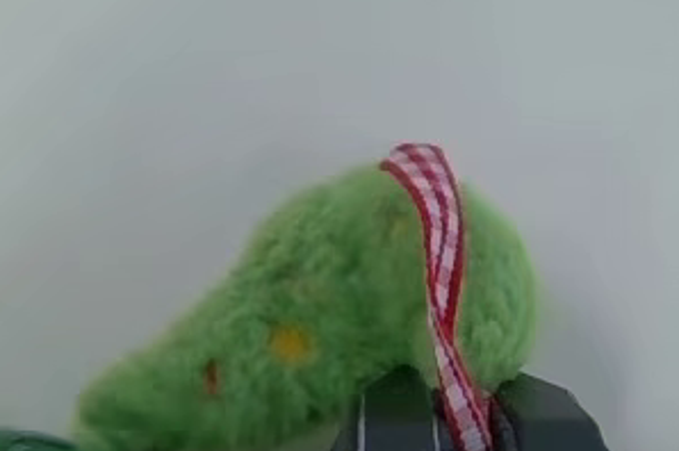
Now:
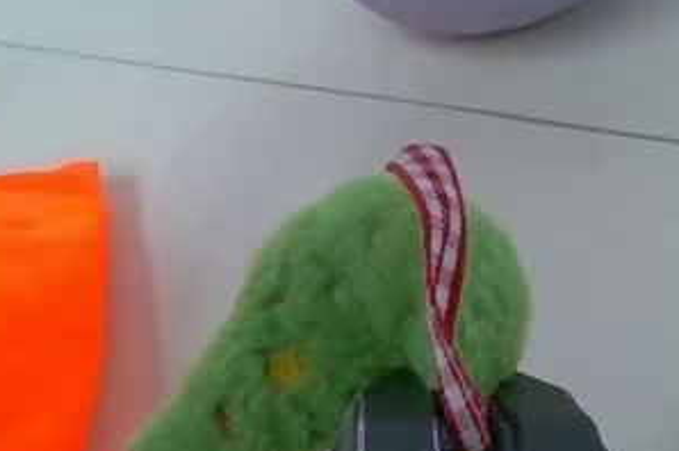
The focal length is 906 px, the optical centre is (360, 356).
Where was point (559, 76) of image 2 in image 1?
out of view
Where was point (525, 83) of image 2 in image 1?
out of view
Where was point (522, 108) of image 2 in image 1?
out of view
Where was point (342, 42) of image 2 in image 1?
out of view
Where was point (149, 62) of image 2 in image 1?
out of view
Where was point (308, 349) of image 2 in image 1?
moved
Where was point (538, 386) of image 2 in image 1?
on the gripper
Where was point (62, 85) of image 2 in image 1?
out of view
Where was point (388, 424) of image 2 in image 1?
on the gripper
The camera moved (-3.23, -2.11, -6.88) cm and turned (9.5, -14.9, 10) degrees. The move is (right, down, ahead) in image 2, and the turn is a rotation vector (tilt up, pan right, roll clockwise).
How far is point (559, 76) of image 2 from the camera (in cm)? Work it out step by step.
Same point in image 1: out of view, so can't triangulate
Estimated depth ≈ 29.5 cm
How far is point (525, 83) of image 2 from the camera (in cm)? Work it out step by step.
Same point in image 1: out of view, so can't triangulate
Estimated depth ≈ 29.8 cm
